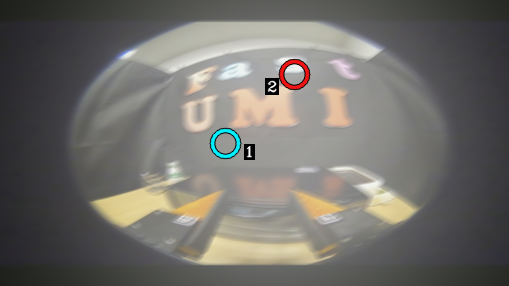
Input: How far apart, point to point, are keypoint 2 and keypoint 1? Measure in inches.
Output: 27.8 inches.
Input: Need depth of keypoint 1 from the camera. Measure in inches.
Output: 27.1 inches.
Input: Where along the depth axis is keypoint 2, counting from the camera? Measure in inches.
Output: 22.9 inches.
